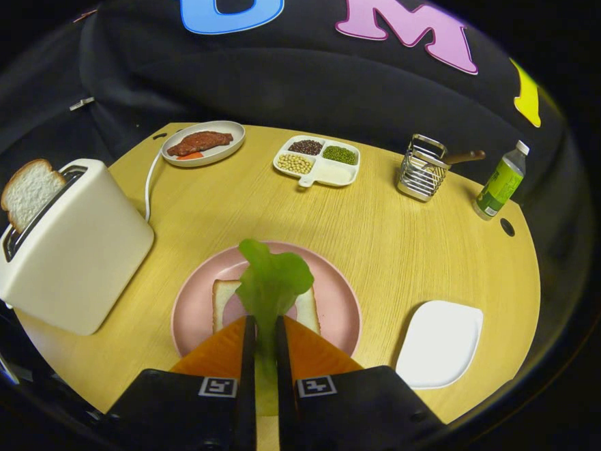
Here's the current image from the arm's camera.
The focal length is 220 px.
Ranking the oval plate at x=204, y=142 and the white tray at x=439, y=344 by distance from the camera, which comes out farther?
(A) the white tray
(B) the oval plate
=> (B)
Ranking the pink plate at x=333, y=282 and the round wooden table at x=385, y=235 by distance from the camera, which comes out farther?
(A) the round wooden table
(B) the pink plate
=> (A)
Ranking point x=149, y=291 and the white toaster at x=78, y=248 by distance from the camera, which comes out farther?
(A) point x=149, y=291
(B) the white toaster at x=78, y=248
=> (A)
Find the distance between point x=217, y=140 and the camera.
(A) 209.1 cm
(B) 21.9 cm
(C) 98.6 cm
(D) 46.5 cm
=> (D)
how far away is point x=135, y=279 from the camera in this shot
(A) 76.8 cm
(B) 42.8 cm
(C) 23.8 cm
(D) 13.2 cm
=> (C)
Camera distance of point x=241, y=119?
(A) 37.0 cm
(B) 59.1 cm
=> (B)
